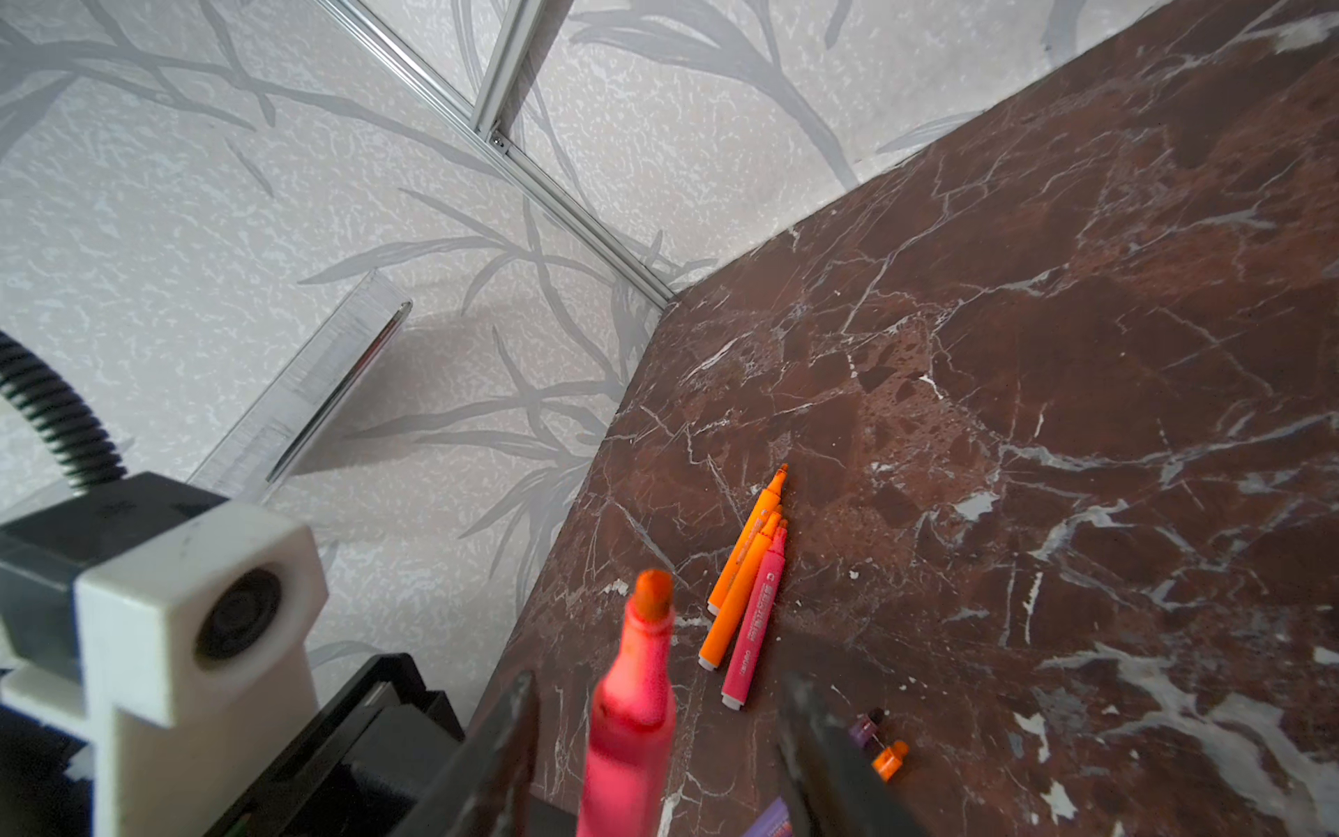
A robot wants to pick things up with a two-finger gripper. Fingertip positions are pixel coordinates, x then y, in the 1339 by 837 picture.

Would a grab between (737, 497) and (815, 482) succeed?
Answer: No

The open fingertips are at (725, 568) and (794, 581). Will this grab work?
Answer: Yes

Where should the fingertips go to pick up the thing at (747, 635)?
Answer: [[714, 576], [805, 581]]

